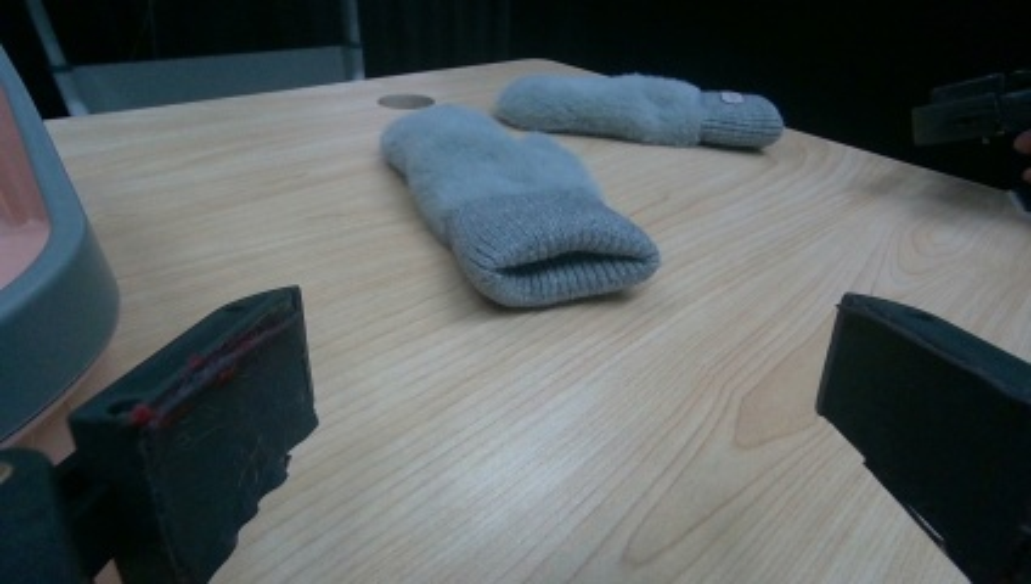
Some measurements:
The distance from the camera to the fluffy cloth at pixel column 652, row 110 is 40.7 cm.
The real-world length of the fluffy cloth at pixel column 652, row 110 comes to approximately 21.6 cm.
